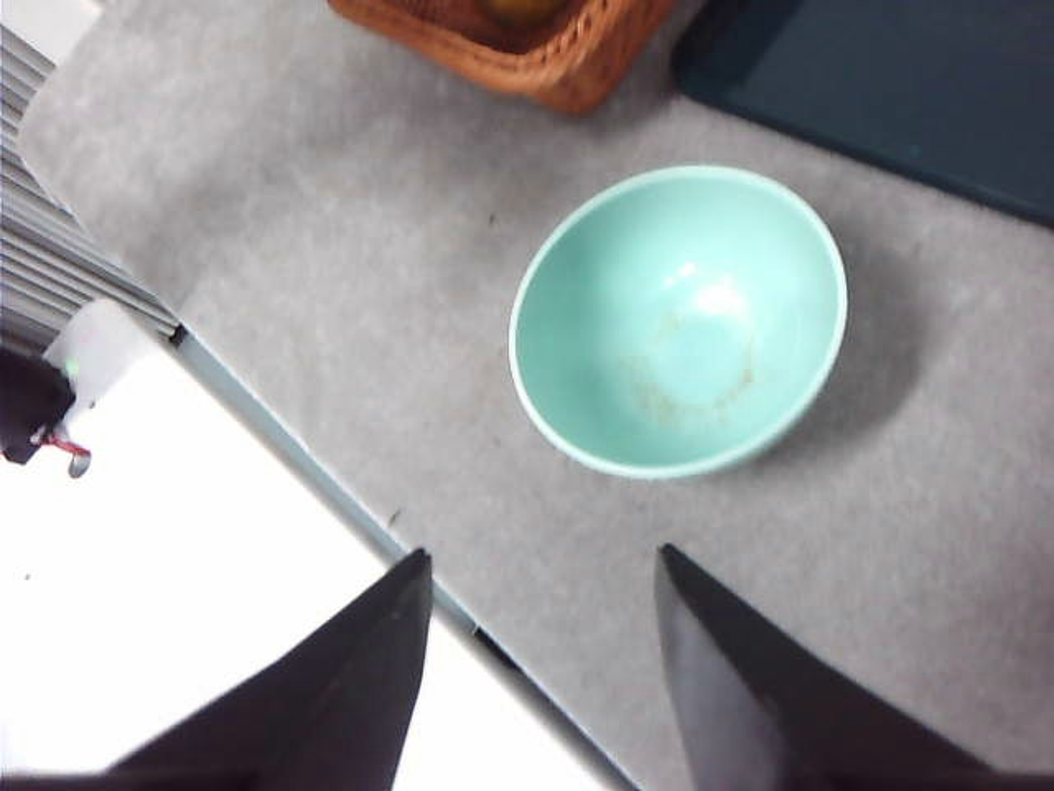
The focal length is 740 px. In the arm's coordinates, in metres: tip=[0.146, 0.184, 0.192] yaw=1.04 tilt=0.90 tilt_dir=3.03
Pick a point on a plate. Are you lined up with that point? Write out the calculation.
Plate: at (890, 84)
Where the gripper would land if lowered straight down: (756, 661)
Error right in the picture ≈ 0.081 m
Error up in the picture ≈ 0.225 m
Picture right, in the arm's axes = (cos(yaw), sin(yaw)) = (cos(1.04), sin(1.04)) = (0.506, 0.862)
Picture up, in the arm's axes = (-sin(yaw), cos(yaw)) = (-0.862, 0.506)
Move = error right · picture right + error up · picture up = 0.081 · (0.506, 0.862) + 0.225 · (-0.862, 0.506) = (-0.153, 0.184) m
New position = tip + move = (0.146, 0.184) + (-0.153, 0.184) = (-0.007, 0.368) m
Length of the move = √((-0.153)² + 0.184²) = 0.239 m
Lined up (within 0.02 m)? 0.239 ≥ 0.02, so no
